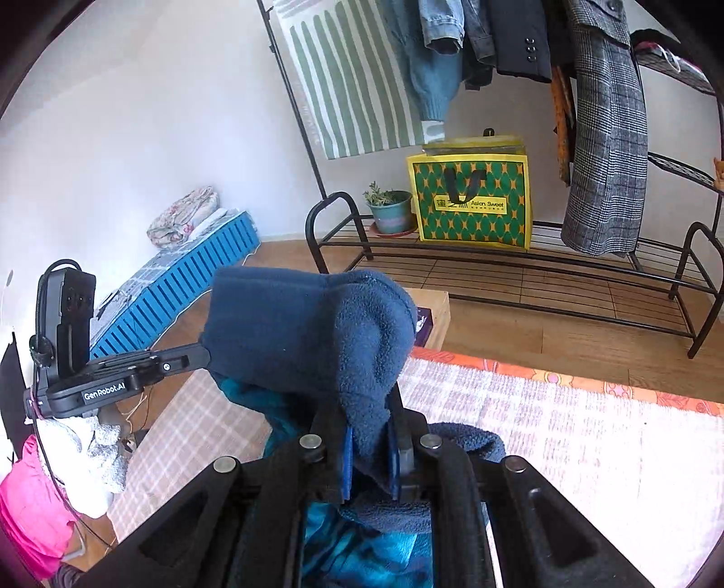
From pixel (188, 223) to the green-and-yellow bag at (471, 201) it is 197.6 cm.
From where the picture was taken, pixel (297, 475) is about 6.3 cm away.
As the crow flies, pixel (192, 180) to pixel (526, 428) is 258.0 cm.
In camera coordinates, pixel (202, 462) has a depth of 36.2 cm.
